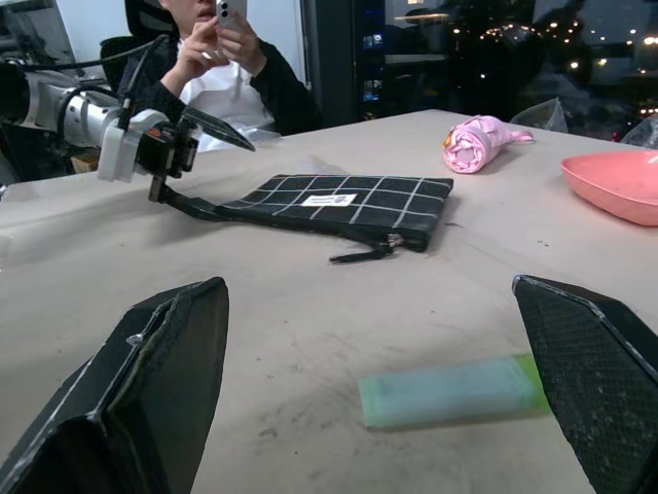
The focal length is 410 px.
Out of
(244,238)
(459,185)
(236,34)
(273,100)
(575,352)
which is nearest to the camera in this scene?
(575,352)

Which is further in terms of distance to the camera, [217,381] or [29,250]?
[29,250]

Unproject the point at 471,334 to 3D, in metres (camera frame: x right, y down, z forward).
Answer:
(0.087, 0.052, 0.239)

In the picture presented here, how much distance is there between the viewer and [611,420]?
6.7 centimetres

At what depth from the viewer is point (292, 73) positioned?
1040mm

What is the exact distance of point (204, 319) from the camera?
8.3cm

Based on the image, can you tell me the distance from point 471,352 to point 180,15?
863mm

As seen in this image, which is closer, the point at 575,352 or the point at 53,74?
the point at 575,352

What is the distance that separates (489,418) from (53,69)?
508mm

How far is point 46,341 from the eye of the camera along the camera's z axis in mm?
264

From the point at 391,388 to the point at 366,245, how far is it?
166 millimetres

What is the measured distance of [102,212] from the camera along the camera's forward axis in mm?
466

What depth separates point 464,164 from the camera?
48.5cm

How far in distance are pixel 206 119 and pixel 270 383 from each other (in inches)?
11.01

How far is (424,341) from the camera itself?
0.778ft

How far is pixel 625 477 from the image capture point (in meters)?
0.06

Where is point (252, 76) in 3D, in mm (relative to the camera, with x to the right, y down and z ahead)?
(-168, -398, 943)
